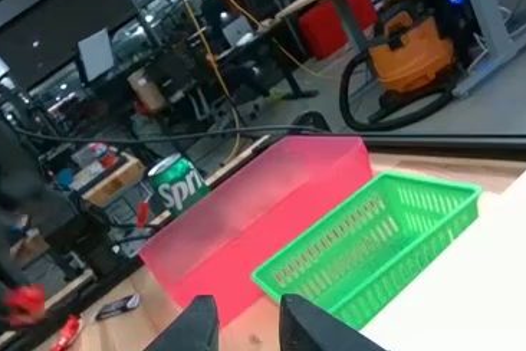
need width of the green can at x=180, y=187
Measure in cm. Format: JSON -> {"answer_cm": 6}
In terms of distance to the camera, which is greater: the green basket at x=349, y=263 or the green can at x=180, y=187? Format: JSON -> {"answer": "green can"}
